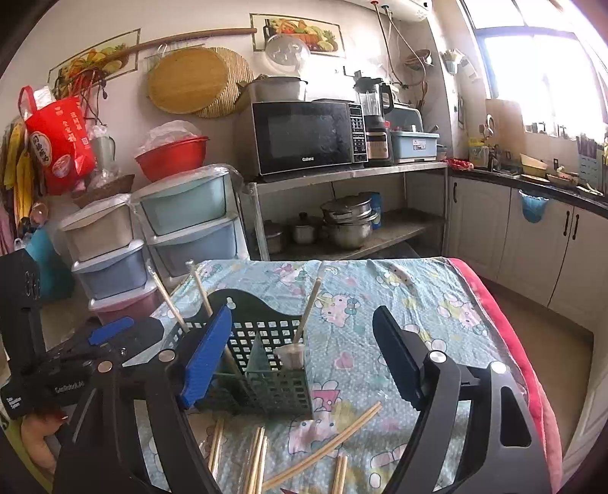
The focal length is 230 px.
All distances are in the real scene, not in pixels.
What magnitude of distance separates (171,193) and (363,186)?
3.656 feet

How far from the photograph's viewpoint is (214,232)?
0.740 metres

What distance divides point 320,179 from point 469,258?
1113mm

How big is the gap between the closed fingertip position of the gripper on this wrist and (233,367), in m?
0.199

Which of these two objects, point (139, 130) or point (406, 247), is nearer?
point (139, 130)

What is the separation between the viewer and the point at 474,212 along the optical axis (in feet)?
3.577

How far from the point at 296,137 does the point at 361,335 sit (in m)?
0.672

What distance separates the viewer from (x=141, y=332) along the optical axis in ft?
0.397

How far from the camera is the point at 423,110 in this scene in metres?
1.342

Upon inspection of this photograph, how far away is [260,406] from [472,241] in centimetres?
144.8

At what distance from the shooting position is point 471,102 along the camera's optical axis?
1158mm

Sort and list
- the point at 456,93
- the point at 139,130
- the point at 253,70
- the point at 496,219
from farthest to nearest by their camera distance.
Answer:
the point at 456,93
the point at 496,219
the point at 253,70
the point at 139,130

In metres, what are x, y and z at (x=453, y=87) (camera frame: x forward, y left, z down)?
(1.142, -1.132, -1.218)

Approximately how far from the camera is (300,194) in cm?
121.1

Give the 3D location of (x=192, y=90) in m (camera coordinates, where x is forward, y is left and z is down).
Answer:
(0.771, 0.486, -0.708)

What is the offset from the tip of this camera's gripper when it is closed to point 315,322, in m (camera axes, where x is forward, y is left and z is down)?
(0.291, -0.024, 0.098)

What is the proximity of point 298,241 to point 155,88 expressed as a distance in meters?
1.023

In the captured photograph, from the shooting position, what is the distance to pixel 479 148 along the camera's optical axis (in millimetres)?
1201

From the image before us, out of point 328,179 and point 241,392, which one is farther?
point 328,179

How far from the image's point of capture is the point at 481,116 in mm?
1144

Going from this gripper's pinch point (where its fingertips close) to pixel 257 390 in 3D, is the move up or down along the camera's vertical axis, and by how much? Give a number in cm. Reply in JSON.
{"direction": "down", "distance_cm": 11.8}

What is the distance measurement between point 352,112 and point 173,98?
2.567 ft

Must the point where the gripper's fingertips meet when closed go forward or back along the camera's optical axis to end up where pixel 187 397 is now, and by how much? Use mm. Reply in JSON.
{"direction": "back", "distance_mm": 68}

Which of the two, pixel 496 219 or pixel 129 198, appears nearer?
pixel 129 198

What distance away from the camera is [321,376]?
30.6cm

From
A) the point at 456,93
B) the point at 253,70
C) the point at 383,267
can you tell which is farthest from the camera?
the point at 456,93

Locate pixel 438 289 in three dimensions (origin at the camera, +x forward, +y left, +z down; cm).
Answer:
(44.7, -30.0, 8.7)
